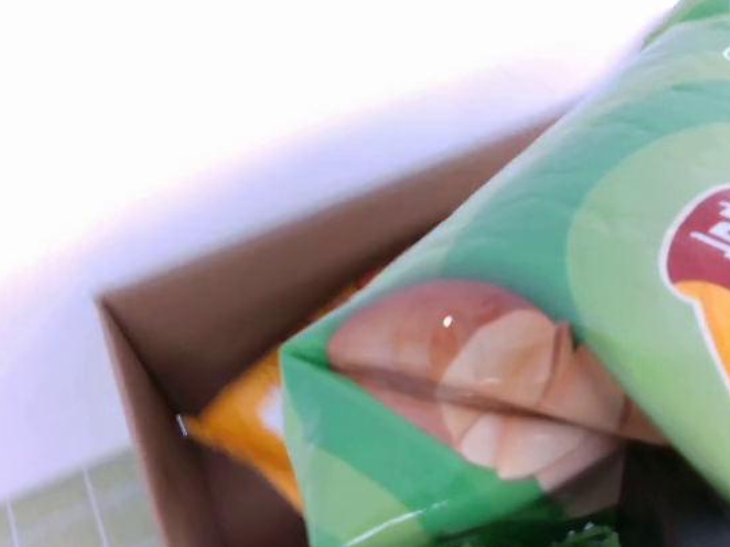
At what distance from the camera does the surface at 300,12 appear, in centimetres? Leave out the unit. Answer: 33.7
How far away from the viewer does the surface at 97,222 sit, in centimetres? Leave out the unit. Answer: 37.5
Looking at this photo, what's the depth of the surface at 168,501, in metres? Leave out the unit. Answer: 0.337
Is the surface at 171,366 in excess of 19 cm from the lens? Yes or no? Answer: Yes.
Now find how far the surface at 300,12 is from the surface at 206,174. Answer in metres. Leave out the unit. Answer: 0.087
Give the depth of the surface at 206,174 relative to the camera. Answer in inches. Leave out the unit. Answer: 14.9
